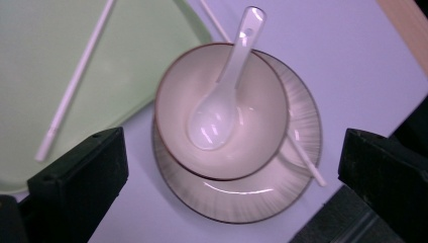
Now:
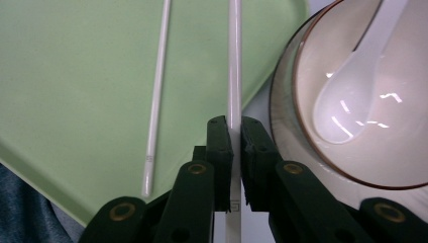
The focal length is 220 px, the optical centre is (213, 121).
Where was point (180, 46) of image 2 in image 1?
[106, 49]
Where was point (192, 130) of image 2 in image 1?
[96, 115]
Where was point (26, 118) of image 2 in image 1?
out of view
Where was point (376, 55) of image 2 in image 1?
[231, 88]
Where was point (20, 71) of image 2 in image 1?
out of view
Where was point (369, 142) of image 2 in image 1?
[228, 153]
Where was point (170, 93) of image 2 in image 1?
[86, 83]
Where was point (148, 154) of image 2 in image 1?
[53, 126]
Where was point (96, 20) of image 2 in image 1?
[41, 11]
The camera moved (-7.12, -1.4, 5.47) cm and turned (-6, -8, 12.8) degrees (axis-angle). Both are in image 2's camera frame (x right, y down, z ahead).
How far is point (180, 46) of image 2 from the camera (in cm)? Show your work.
Match in image 1: (106, 49)
Lens distortion: small
Corrected for the turn = (106, 49) rotated by (6, 8, -12.8) degrees = (124, 50)
Disparity in x = 124 - 180 = -56 px
Pixels from centre = 124 - 213 = -89 px
Depth = (focal length * move right - pixels from centre * move ahead) / disparity = (220 * (-7.12) - (-89) * 5.47) / (-56) = (-1566.4 - (-486.83)) / (-56) = -1079.57 / (-56) = 19.3 cm
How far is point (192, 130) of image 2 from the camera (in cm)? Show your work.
Match in image 1: (96, 115)
Lens distortion: small
Corrected for the turn = (96, 115) rotated by (6, 8, -12.8) degrees = (131, 114)
Disparity in x = 131 - 192 = -61 px
Pixels from centre = 131 - 213 = -82 px
Depth = (focal length * move right - pixels from centre * move ahead) / disparity = (220 * (-7.12) - (-82) * 5.47) / (-61) = (-1566.4 - (-448.54)) / (-61) = -1117.86 / (-61) = 18.3 cm
